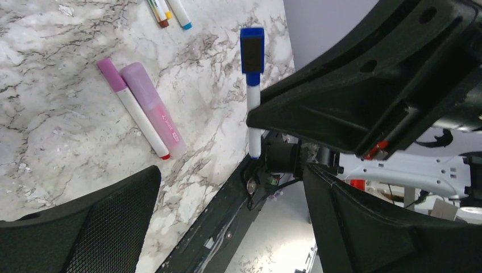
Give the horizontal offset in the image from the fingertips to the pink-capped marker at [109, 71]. To be in line with the pink-capped marker at [109, 71], the fingertips should slide 12 cm to the left.
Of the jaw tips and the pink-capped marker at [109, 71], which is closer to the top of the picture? The pink-capped marker at [109, 71] is closer to the top edge than the jaw tips.
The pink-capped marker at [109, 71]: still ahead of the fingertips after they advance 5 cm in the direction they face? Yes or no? yes
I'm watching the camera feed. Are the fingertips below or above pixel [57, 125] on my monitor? The fingertips appear below pixel [57, 125] in the image.
